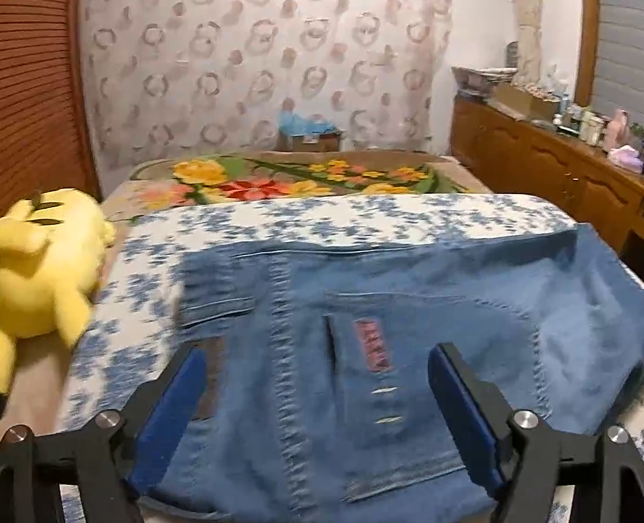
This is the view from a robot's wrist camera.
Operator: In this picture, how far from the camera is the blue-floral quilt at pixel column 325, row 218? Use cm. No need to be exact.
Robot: ~42 centimeters
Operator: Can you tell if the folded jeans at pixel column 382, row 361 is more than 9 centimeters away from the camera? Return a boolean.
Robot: true
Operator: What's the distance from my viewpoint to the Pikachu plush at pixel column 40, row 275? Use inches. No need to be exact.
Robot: ~16 inches
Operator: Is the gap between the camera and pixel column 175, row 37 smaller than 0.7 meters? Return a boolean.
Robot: false
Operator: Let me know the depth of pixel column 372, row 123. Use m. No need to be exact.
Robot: ~2.03 meters
